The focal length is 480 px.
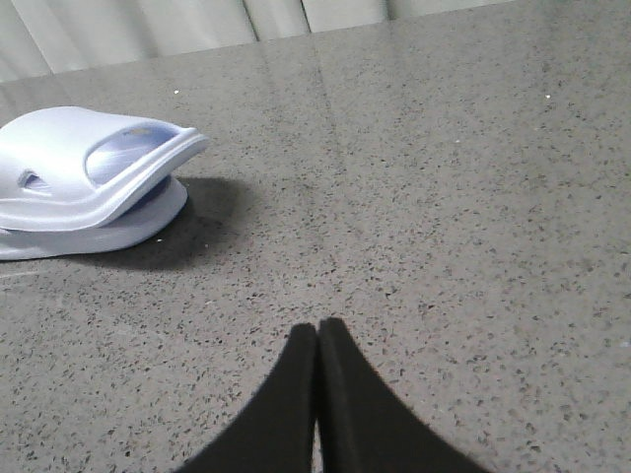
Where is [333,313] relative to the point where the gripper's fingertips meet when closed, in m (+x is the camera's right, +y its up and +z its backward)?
(0.007, -0.013, -0.129)

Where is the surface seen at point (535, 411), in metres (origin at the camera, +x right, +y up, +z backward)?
(0.082, -0.070, -0.184)

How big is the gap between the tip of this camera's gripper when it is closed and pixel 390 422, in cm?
4.6

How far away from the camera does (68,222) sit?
0.933 ft

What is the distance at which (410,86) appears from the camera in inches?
16.28

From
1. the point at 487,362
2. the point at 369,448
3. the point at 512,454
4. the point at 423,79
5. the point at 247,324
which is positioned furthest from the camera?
the point at 423,79

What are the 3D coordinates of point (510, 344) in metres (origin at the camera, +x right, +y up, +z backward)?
(0.082, -0.051, -0.208)

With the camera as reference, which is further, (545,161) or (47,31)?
(47,31)

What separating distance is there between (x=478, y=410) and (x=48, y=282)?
0.289 m

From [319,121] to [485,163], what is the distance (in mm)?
155

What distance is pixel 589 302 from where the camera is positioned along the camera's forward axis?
213mm

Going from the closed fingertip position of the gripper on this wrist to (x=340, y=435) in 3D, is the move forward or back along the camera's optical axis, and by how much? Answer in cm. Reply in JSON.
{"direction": "back", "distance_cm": 4.7}

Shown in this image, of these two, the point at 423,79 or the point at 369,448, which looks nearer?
the point at 369,448

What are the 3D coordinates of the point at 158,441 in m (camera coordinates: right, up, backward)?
(-0.072, -0.096, -0.217)

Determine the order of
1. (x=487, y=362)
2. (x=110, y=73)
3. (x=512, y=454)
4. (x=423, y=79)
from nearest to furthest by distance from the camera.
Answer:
(x=512, y=454), (x=487, y=362), (x=423, y=79), (x=110, y=73)

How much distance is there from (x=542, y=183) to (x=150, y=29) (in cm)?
58.4

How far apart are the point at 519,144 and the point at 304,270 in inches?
6.37

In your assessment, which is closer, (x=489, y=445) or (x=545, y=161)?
(x=489, y=445)

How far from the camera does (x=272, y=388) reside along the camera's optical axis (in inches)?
3.29

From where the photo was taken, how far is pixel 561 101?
1.105 ft

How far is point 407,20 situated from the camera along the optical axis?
0.534 meters

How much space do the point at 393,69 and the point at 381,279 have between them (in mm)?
263

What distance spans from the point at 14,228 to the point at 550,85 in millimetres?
383

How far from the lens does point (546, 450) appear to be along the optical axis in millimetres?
173

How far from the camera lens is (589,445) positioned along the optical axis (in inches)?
6.70

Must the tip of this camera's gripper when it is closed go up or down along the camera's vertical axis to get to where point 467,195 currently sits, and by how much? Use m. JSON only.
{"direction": "up", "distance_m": 0.050}

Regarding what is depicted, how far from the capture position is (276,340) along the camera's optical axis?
0.795 feet
